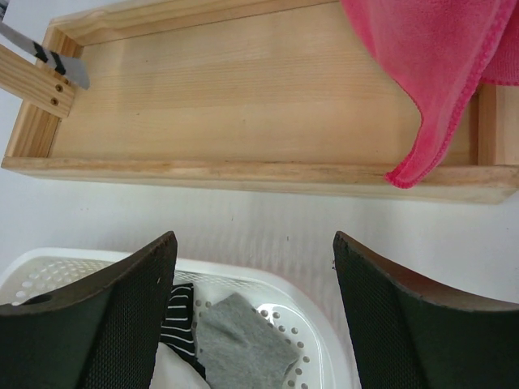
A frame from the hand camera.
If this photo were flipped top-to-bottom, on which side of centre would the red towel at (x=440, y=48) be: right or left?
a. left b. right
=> b.
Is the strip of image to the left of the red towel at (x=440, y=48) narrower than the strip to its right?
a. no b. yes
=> a.
